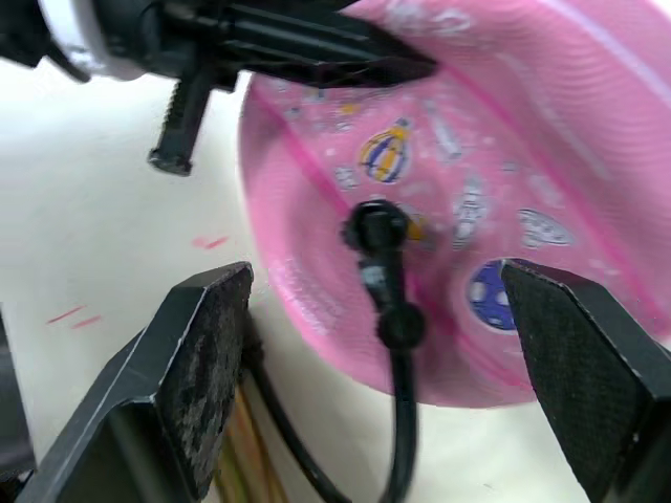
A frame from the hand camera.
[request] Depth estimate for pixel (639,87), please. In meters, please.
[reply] 0.099 m
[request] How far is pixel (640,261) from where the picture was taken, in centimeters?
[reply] 11.0 cm
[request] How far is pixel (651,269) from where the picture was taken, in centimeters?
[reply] 10.8 cm
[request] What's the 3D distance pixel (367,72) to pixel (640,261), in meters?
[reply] 0.096 m
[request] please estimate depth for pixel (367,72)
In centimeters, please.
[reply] 13.1 cm
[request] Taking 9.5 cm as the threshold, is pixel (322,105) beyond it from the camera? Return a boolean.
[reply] true
